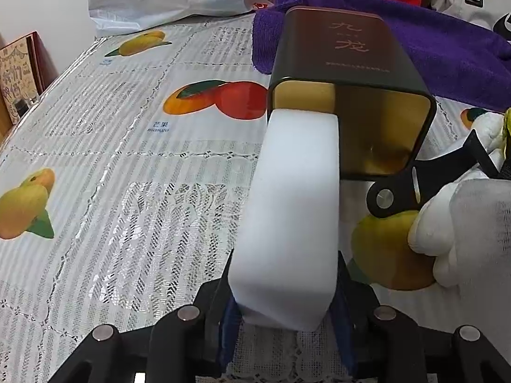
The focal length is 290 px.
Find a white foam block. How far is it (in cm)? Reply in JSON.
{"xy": [295, 208], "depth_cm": 9.0}
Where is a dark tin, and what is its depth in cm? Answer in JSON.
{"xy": [346, 58], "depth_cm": 12.9}
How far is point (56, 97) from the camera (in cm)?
22.5
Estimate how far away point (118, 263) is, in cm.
12.2
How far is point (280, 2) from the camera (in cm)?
29.3
